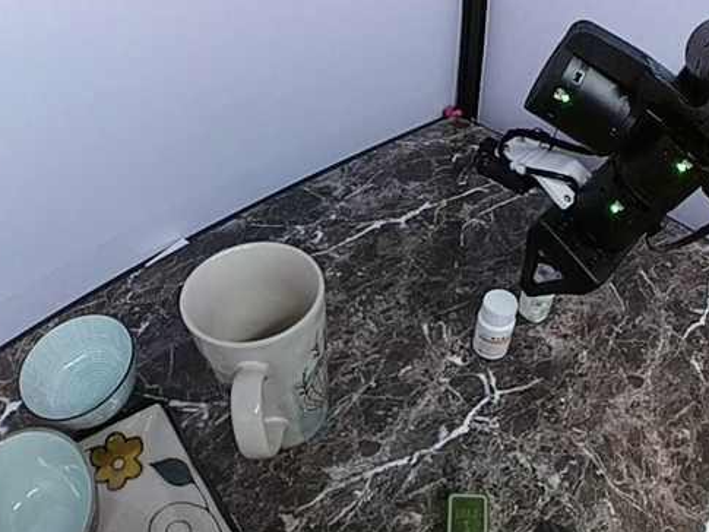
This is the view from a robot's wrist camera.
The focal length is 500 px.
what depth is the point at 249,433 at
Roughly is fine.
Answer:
0.26 m
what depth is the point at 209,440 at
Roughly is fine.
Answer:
0.38 m
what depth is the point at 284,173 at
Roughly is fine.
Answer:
0.67 m
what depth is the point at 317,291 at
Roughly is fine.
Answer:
0.31 m
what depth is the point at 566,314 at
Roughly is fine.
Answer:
0.46 m
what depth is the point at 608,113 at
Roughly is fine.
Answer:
0.26 m
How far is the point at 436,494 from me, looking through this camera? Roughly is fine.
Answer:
0.34 m
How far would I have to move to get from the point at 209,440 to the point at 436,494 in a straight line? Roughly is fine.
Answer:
0.18 m
